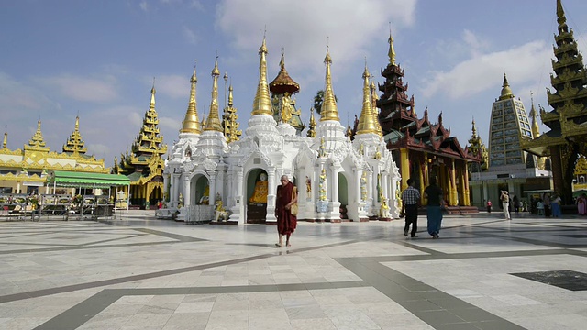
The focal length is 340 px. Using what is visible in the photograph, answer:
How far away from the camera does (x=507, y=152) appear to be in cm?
4803

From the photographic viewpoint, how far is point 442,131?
3309 cm

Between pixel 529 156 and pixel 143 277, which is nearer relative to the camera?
pixel 143 277

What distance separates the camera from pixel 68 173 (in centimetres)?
2141

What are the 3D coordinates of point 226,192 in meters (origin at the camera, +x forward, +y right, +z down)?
(20.56, -4.05, 1.63)

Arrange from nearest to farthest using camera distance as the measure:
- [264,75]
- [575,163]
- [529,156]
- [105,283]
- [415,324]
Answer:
[415,324], [105,283], [264,75], [575,163], [529,156]

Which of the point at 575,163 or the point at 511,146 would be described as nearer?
the point at 575,163

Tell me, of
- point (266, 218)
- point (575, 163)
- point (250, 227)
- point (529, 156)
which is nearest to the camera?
point (250, 227)

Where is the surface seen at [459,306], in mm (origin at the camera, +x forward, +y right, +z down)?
(3393, 1642, 1405)

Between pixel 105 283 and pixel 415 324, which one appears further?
pixel 105 283

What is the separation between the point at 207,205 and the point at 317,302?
17123mm

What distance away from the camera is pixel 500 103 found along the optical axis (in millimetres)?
50562

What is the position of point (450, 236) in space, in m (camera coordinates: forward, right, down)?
(10.41, 4.79, 2.19)

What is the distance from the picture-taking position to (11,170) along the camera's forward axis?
43719 mm

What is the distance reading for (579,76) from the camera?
1174 inches

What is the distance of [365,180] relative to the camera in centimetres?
2039

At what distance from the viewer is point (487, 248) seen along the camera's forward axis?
7.55 meters

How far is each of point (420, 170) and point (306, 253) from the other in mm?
25277

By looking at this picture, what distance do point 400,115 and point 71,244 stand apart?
31325 mm

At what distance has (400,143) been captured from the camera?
92.4 feet

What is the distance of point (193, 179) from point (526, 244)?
1811 cm

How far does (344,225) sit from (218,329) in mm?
14217

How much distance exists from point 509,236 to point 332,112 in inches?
540
